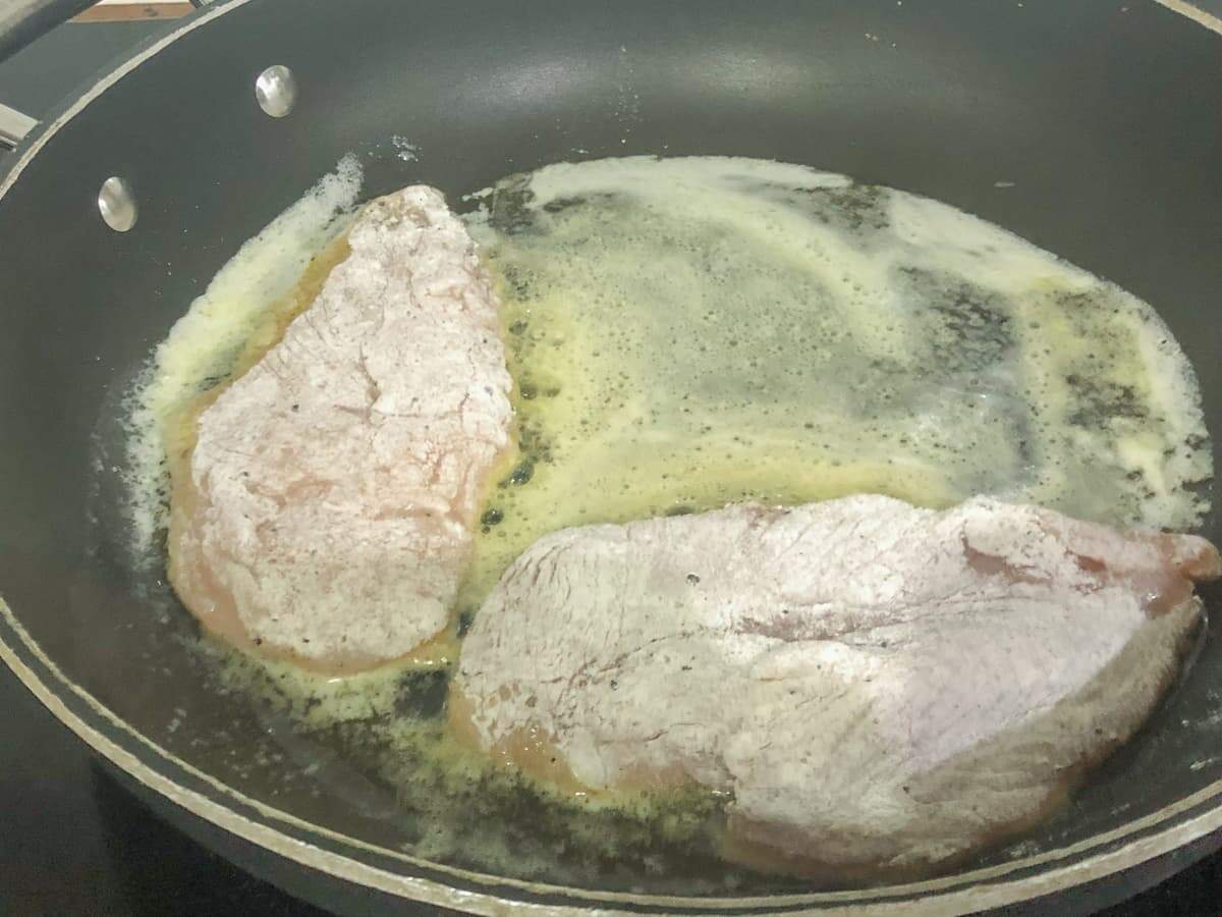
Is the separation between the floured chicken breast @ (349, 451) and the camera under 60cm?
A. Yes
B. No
A
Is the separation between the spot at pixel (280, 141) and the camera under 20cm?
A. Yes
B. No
B
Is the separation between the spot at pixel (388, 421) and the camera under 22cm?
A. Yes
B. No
B
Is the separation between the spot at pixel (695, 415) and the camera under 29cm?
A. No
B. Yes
A
